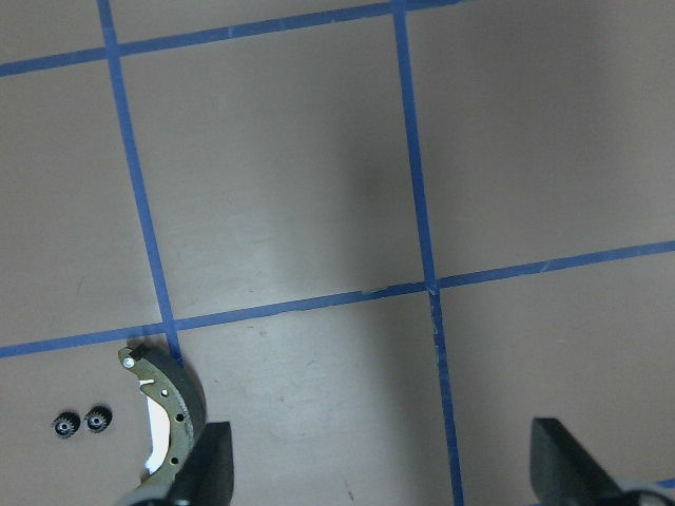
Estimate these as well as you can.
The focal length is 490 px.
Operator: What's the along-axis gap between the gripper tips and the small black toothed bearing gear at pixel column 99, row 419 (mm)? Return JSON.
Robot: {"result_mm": 268}
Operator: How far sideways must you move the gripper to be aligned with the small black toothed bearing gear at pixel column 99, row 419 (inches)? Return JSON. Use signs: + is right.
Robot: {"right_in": -9.1}
